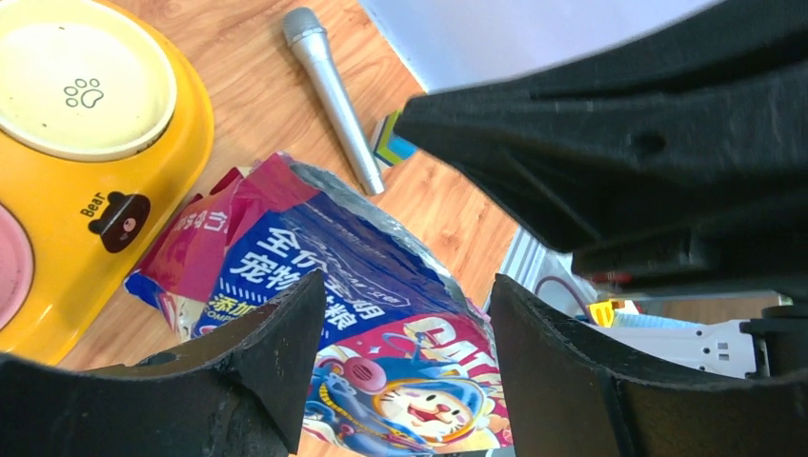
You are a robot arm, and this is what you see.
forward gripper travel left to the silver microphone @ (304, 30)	391 millimetres
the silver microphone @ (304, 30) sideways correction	122 millimetres left
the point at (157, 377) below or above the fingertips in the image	below
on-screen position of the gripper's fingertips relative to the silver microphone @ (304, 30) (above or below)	below
